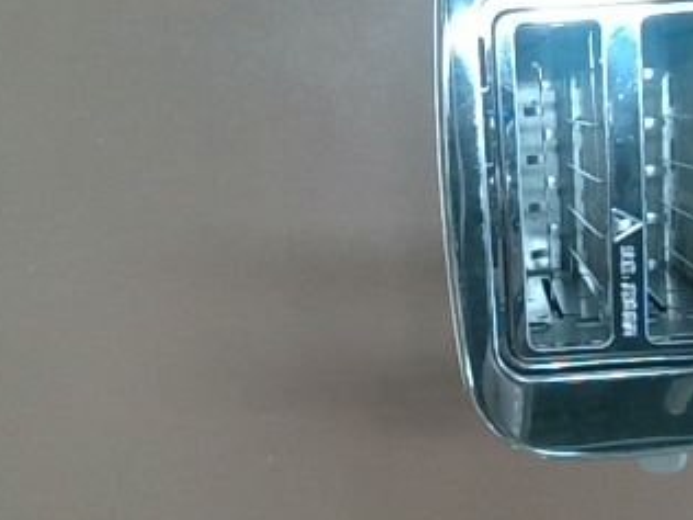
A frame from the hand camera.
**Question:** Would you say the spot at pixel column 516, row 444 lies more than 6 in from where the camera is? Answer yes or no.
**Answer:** yes

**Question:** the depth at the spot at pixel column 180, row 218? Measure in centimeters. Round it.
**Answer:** 57 cm

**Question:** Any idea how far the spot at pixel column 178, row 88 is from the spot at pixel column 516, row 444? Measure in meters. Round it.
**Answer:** 0.32 m

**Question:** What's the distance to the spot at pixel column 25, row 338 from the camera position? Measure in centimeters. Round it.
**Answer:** 59 cm

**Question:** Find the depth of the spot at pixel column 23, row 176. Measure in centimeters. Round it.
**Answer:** 57 cm

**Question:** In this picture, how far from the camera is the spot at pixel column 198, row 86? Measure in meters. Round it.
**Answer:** 0.55 m

